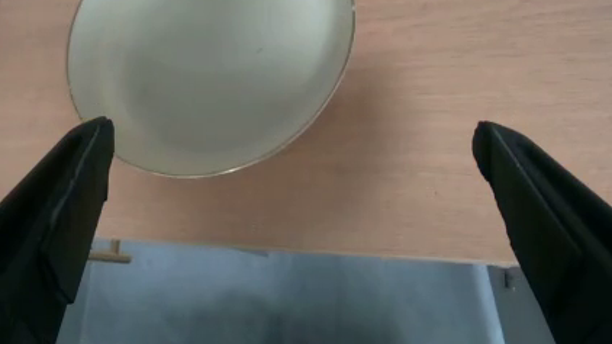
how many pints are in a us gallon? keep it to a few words 8 pints
How far from the point at (x=110, y=330) is the point at (x=299, y=150) in cm? Reply in plain English. Measured point to point, the point at (x=299, y=150) and the point at (x=110, y=330) are 97.6cm apart.
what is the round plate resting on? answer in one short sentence the plate is resting on a wooden table.
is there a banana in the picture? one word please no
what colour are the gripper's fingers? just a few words black
